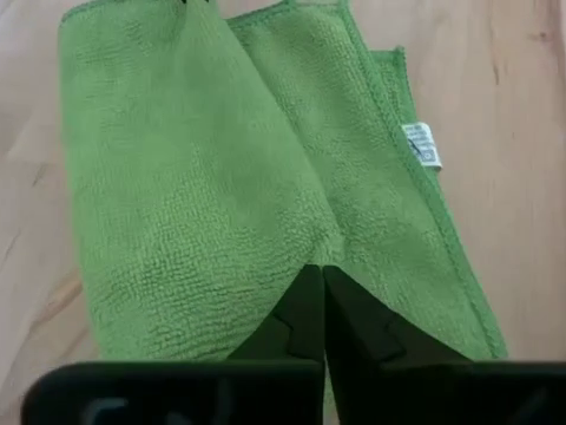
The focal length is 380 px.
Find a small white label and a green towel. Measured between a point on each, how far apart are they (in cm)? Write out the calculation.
Small white label: pixel (418, 131), depth ≈ 15.1 cm
Green towel: pixel (248, 176), depth ≈ 13.1 cm
Difference across the image ≈ 6.8 cm
Depth difference = 15.1 - 13.1 = 2.0 cm
Straight-line distance = sqrt(difference across the image^2 + depth difference^2) = sqrt(6.8^2 + 2.0^2) = 7.1 cm
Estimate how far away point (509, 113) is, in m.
0.164
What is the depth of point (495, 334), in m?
0.116
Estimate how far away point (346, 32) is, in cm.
15.4
